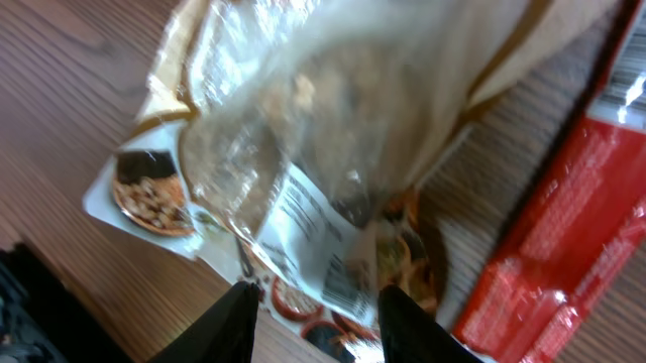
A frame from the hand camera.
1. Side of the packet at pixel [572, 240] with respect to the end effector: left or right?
right
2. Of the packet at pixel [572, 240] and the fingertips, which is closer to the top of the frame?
the packet at pixel [572, 240]
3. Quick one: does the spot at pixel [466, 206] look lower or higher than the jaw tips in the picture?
higher
